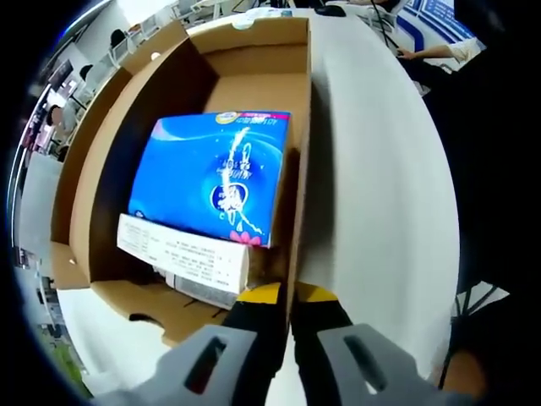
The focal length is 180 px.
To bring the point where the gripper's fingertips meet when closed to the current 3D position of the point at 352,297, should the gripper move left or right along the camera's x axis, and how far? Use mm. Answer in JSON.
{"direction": "right", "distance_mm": 67}

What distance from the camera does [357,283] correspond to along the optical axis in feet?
0.47

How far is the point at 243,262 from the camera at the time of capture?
0.09 meters

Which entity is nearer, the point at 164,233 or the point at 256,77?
the point at 164,233

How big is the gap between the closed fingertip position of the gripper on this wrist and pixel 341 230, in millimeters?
70

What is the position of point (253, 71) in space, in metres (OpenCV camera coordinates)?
(-0.041, -0.190, 0.198)

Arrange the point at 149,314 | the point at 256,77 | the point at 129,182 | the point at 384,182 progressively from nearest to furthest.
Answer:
1. the point at 149,314
2. the point at 129,182
3. the point at 384,182
4. the point at 256,77

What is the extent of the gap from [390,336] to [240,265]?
0.591ft

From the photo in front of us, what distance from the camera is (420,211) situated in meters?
0.15

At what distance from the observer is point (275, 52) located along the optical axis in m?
0.16

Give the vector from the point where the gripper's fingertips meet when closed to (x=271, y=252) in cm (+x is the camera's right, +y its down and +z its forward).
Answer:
(-0.6, -1.1, 2.5)

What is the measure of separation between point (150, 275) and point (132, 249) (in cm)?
6.0

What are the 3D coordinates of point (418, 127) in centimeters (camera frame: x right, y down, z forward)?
(18.8, -10.9, 17.5)

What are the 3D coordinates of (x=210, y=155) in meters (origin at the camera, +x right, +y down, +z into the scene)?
(-0.048, -0.034, 0.110)

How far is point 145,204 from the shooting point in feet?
0.36

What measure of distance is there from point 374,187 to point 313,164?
6.7 cm

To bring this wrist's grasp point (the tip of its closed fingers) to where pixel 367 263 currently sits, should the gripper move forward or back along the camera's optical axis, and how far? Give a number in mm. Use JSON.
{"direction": "forward", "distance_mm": 23}

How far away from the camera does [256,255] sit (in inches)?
4.32

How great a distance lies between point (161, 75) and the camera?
121 mm

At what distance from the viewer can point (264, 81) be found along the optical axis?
0.20m

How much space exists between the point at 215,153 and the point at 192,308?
0.365 feet

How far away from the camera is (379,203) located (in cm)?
15.8

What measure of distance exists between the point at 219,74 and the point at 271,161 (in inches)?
8.40

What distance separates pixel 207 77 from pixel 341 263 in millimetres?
293

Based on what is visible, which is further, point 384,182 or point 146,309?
point 384,182

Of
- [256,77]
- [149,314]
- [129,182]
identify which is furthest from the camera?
[256,77]
